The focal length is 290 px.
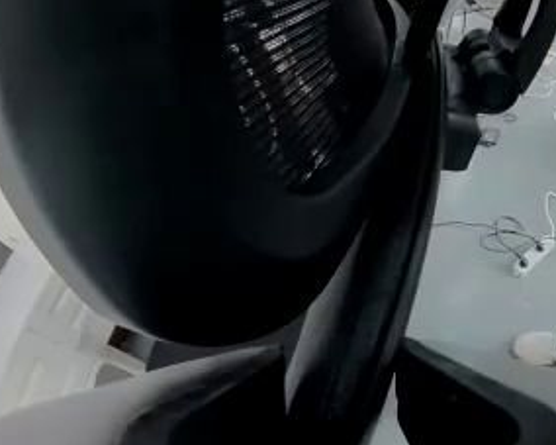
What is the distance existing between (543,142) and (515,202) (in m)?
0.467

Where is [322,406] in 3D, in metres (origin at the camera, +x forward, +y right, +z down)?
(0.079, 0.011, 0.054)

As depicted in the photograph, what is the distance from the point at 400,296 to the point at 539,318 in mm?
1142

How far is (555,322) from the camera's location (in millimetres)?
726

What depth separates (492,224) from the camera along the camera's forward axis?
103.6 centimetres

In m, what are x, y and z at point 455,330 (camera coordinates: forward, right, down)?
(0.903, 0.613, 0.402)

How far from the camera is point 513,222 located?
0.988m

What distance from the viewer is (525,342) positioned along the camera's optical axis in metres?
0.728

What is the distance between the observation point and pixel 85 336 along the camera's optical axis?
2.665ft

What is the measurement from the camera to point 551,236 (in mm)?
876

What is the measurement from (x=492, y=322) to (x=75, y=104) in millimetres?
1182

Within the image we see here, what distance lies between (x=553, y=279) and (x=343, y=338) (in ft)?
4.046

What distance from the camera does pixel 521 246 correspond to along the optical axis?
924 mm

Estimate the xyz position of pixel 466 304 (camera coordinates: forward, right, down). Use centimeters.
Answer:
(92.7, 67.9, 32.0)

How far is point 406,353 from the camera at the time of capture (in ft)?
0.267

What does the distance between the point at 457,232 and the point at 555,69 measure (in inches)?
61.45

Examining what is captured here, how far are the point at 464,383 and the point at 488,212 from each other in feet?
4.375

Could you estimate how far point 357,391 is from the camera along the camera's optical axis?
78mm
